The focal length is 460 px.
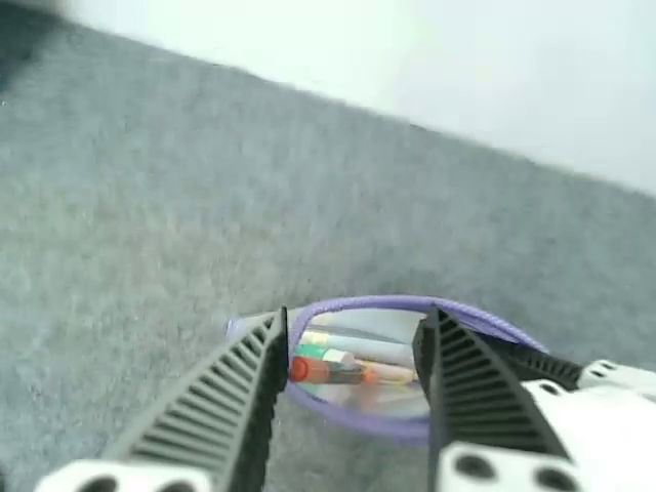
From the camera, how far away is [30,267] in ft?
1.124

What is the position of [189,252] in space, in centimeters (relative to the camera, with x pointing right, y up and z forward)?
(-11.1, -0.5, 37.6)

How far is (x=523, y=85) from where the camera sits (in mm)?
440

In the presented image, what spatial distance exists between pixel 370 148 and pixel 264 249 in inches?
6.27

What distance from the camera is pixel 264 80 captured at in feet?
1.549

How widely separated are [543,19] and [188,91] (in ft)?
1.047

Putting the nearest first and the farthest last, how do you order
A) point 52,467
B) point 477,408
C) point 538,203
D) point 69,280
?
point 477,408 < point 52,467 < point 69,280 < point 538,203

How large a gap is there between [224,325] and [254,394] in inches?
10.61

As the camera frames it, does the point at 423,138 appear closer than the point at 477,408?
No

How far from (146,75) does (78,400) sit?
295mm

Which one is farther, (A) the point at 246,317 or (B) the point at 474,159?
(B) the point at 474,159

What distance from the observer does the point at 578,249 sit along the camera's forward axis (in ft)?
1.553

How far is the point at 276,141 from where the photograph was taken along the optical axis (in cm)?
44.3

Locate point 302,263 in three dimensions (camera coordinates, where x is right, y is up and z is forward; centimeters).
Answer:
(-2.0, -1.5, 39.5)

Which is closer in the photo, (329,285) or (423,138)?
(329,285)

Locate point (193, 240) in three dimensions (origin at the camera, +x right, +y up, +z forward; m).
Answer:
(-0.109, 0.005, 0.381)

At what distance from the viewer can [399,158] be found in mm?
470

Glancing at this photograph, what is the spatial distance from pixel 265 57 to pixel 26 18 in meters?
0.228

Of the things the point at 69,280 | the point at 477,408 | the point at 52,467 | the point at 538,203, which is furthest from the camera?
the point at 538,203

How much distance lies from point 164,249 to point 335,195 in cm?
15.9

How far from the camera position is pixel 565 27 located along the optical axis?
383 millimetres

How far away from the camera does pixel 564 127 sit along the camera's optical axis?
474mm

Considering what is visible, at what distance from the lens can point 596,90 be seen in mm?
431
